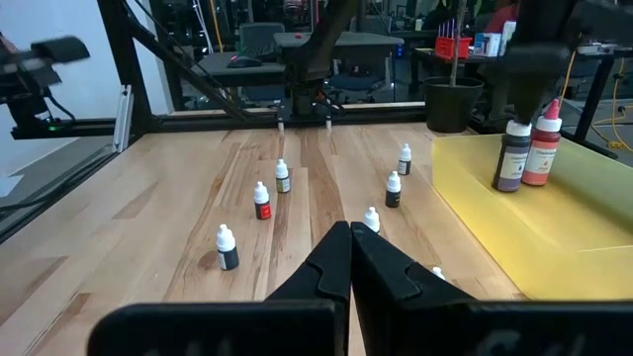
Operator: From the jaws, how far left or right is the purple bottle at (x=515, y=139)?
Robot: That's 24.8 cm right.
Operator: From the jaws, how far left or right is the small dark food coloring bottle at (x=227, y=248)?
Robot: That's 10.0 cm left.
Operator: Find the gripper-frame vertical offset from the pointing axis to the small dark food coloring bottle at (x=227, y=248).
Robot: Go 12.1 cm down.
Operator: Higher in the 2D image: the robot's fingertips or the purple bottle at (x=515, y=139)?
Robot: In the 2D image, the purple bottle at (x=515, y=139) appears higher than the robot's fingertips.
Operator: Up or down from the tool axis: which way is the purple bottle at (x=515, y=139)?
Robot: Move the gripper down.
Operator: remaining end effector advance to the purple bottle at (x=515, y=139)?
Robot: The purple bottle at (x=515, y=139) is 31.5 cm ahead.
